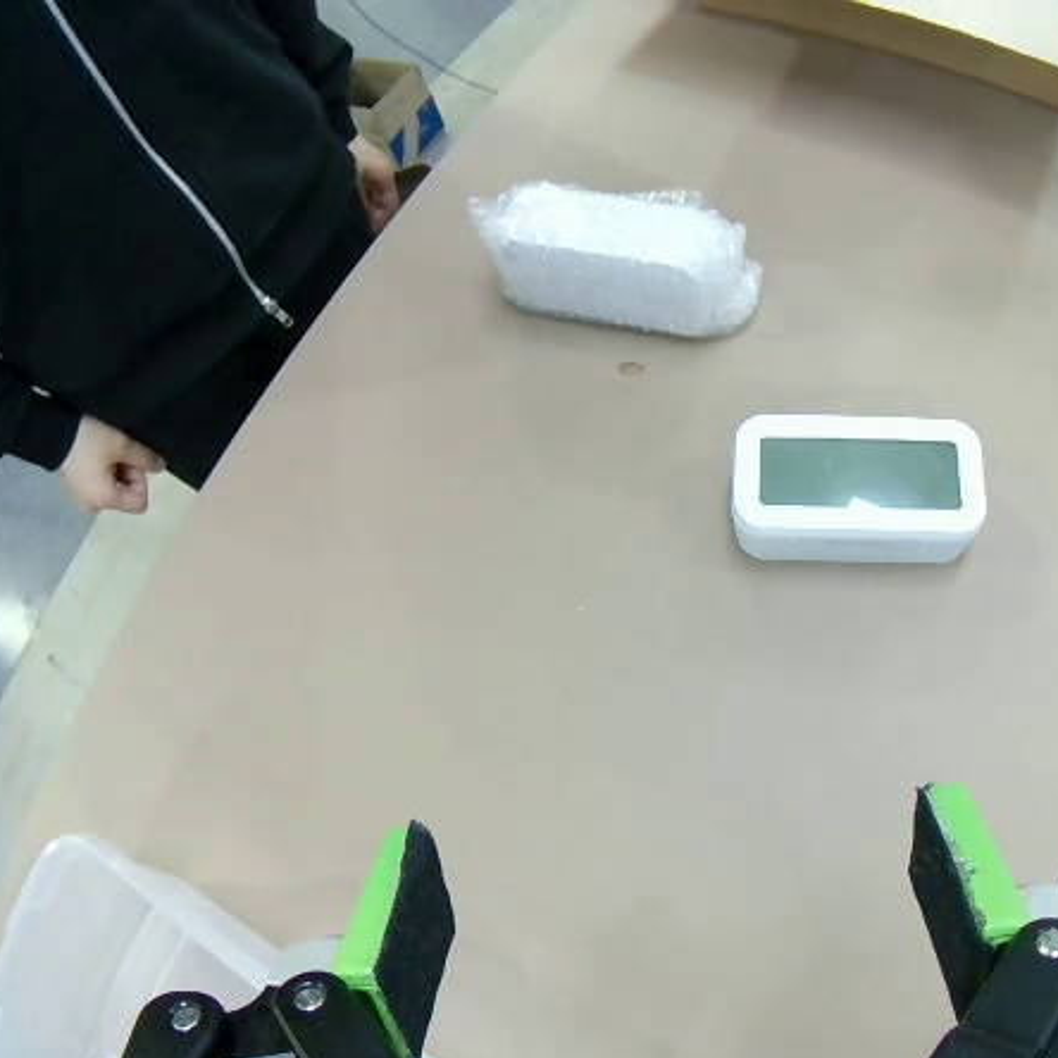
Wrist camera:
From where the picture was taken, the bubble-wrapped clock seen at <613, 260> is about 48.3 cm away.
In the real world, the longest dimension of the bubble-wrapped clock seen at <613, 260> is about 17.2 cm.
